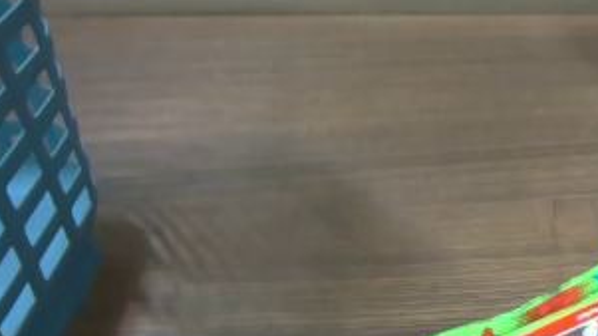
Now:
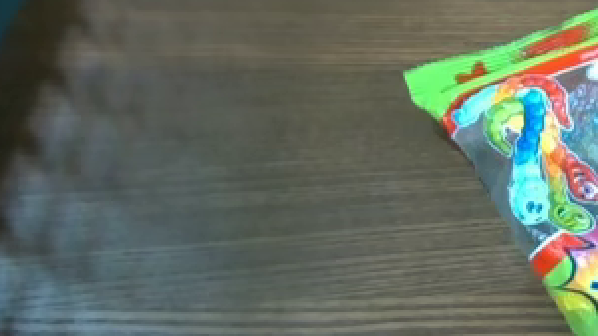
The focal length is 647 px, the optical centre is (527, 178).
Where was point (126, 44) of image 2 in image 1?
[178, 317]
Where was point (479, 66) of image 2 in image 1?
[488, 332]
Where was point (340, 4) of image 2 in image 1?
[366, 269]
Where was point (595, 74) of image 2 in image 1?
[590, 335]
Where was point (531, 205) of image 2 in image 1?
out of view
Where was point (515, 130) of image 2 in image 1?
out of view
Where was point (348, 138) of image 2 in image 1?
out of view
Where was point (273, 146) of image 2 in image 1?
out of view
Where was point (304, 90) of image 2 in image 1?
out of view
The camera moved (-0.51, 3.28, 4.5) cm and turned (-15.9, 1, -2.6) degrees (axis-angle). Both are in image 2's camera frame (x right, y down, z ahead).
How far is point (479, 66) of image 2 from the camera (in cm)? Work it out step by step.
Same point in image 1: (488, 332)
Lens distortion: small
With the camera's turn undone = (488, 332) rotated by (15.9, -1, 2.6) degrees = (475, 148)
Shift in y = 148 - 66 = 82 px
Pixels from centre = 148 - 178 = -30 px
Depth = (focal length * move down - pixels from centre * move ahead) / shift = (647 * 3.28 - (-30) * 4.5) / 82 = (2122.16 - (-135)) / 82 = 2257.16 / 82 = 27.5 cm
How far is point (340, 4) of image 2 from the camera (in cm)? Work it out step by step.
Same point in image 1: (366, 269)
Lens distortion: small
With the camera's turn undone = (366, 269) rotated by (15.9, -1, 2.6) degrees = (354, 81)
Shift in y = 81 - 4 = 77 px
Pixels from centre = 81 - 178 = -97 px
Depth = (focal length * move down - pixels from centre * move ahead) / shift = (647 * 3.28 - (-97) * 4.5) / 77 = (2122.16 - (-436.5)) / 77 = 2558.66 / 77 = 33.2 cm
